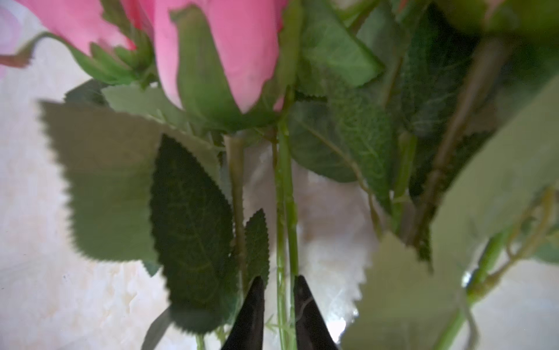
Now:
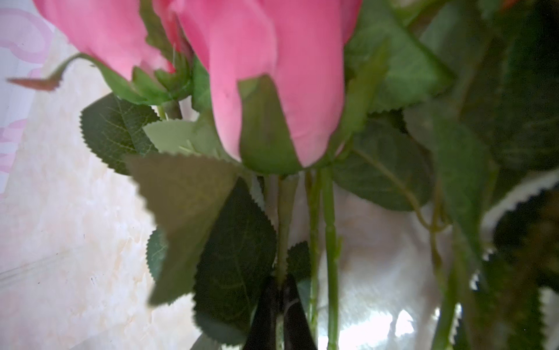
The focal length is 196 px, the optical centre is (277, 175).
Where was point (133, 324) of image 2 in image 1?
[110, 318]
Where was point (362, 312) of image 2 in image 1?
[325, 275]
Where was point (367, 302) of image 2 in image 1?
[328, 267]
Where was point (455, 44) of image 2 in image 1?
[380, 40]
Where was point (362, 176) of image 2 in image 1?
[319, 153]
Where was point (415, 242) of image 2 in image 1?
[364, 209]
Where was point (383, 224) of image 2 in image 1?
[339, 196]
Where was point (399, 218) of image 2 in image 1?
[351, 190]
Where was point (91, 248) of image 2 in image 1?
[64, 244]
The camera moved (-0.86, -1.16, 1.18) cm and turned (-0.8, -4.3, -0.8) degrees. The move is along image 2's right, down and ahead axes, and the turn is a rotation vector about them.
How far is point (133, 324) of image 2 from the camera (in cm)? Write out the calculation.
In image 1: (110, 318)
Lens distortion: small, but non-square pixels can throw off triangulation
Depth ≈ 19.4 cm
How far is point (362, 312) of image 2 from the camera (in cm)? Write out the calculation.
In image 1: (325, 275)
Lens distortion: small, but non-square pixels can throw off triangulation
Depth ≈ 9.9 cm
